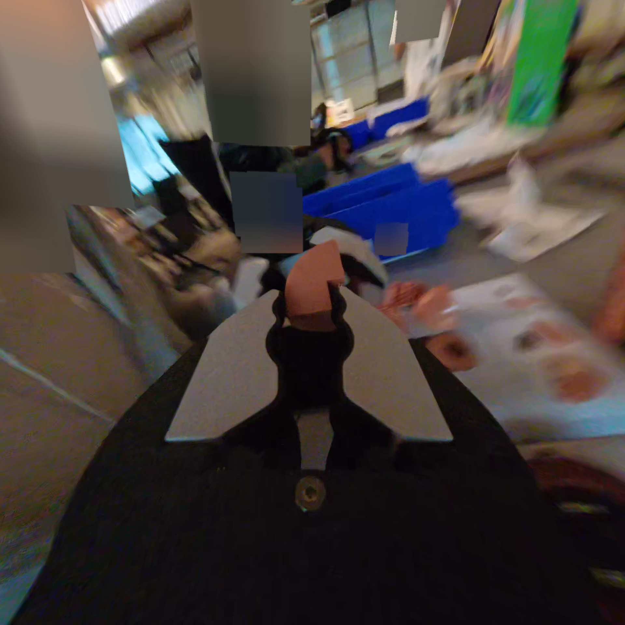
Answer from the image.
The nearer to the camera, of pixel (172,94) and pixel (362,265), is pixel (362,265).
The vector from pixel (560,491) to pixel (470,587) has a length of 16.3 centimetres.
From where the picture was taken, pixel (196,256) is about 318.7 centimetres away.
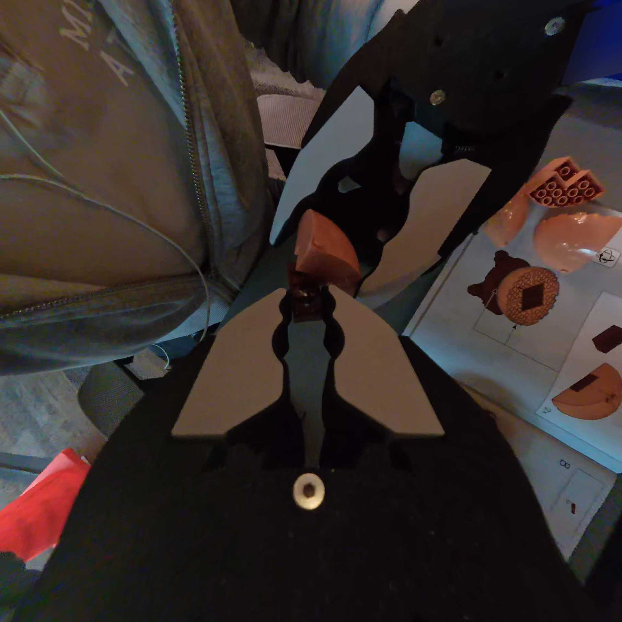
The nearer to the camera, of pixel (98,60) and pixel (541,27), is pixel (541,27).
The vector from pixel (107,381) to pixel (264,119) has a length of 50.7 centimetres.
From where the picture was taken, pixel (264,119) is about 44.6 centimetres away.
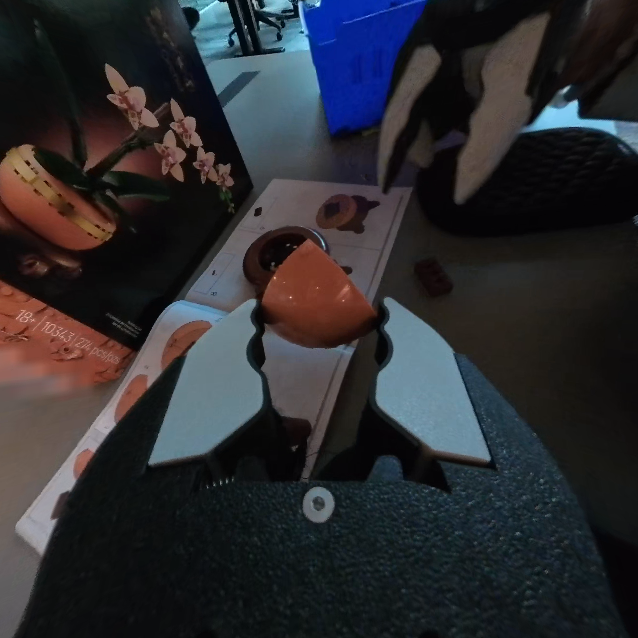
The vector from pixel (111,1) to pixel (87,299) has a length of 19.3 centimetres.
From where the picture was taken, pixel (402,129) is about 18.1 centimetres away.
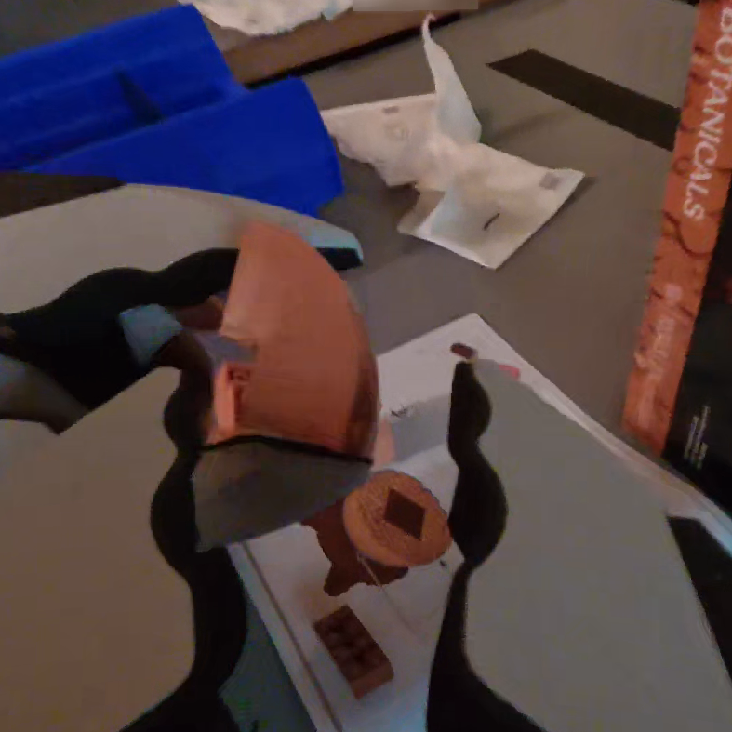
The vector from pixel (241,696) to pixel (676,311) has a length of 21.9 centimetres.
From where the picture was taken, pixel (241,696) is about 26.9 centimetres away.
